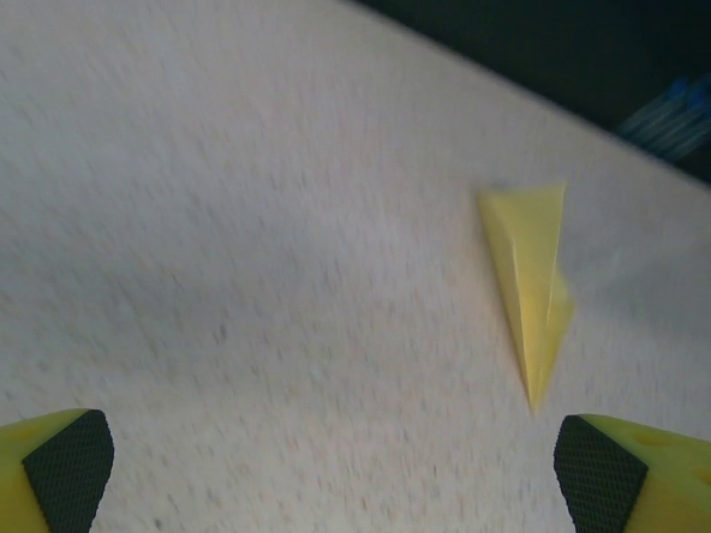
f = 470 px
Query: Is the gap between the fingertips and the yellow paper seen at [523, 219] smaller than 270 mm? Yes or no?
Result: no
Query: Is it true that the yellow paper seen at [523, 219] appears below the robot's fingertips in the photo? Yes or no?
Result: no
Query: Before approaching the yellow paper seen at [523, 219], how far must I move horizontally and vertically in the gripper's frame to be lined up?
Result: 163 mm right and 76 mm down
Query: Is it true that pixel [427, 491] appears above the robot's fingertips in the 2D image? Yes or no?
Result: no
